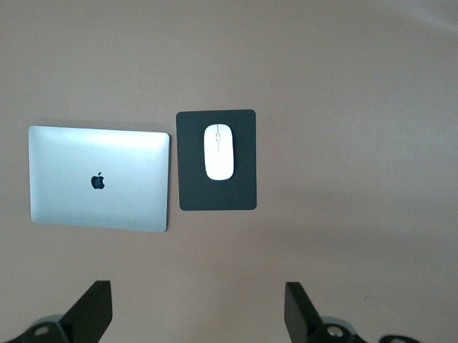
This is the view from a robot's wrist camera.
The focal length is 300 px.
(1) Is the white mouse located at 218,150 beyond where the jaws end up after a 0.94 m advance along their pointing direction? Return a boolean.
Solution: False
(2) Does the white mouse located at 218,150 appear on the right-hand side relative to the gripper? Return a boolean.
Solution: True
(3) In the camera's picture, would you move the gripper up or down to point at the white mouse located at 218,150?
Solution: Up
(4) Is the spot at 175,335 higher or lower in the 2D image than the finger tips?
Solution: Lower
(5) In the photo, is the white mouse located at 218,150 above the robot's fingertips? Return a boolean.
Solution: True
